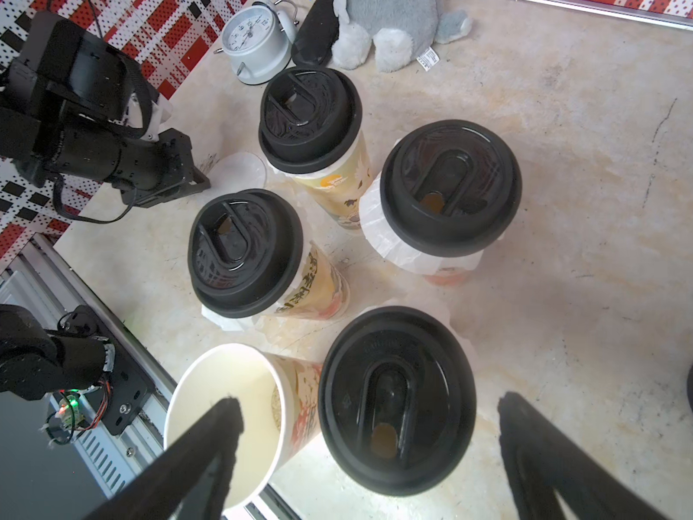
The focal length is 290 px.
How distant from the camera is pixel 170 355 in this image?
421 millimetres

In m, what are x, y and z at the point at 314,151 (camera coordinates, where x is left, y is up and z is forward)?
(0.023, 0.078, 0.225)

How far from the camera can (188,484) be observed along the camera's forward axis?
0.249 feet

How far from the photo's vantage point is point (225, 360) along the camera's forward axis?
8.58 inches

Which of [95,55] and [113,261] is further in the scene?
[113,261]

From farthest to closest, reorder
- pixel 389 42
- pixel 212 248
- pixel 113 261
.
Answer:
pixel 113 261 → pixel 389 42 → pixel 212 248

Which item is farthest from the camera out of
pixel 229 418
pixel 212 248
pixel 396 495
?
pixel 212 248

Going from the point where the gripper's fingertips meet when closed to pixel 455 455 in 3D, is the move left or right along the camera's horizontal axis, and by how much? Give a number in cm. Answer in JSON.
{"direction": "right", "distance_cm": 4.7}

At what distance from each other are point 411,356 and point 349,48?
0.456m

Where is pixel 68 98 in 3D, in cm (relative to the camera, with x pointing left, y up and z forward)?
(25.2, 13.7, 28.1)

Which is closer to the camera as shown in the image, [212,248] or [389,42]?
[212,248]

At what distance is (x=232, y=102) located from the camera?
539mm

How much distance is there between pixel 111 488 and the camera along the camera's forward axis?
386mm

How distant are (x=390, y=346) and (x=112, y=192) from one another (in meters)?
0.621

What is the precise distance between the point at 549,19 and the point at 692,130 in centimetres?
23.7

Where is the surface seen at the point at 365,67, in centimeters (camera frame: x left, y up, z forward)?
(-3.3, 29.6, 47.5)

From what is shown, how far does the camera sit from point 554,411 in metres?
0.276

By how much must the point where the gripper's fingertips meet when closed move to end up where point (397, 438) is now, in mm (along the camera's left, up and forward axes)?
(-20, -36, 53)

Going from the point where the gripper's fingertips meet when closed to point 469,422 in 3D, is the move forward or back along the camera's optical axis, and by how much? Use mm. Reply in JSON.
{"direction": "forward", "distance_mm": 49}

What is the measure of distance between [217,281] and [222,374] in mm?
69

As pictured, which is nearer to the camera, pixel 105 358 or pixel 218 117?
pixel 105 358

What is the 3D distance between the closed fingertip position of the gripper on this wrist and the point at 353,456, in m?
0.068

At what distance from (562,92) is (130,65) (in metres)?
0.509

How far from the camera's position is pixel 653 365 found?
26.2cm

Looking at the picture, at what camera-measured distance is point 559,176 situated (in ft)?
1.107

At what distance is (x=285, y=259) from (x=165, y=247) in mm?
368

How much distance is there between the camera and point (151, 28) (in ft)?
1.858
